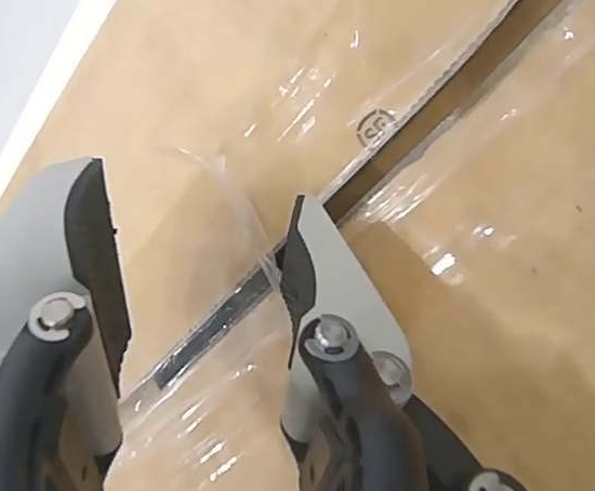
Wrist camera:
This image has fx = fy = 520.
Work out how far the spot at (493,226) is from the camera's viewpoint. The spot at (493,226) lies at roughly 11.8 cm from the camera.
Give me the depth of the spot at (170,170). Seen from the camera, the spot at (170,170) lies at a depth of 16.0 cm.
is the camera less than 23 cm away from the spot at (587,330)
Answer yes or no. Yes
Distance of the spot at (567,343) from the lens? The spot at (567,343) lies at roughly 11.2 cm from the camera.
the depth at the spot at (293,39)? Measured from the camera, the spot at (293,39) is 13.9 cm away.
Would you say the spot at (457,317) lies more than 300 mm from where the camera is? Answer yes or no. No
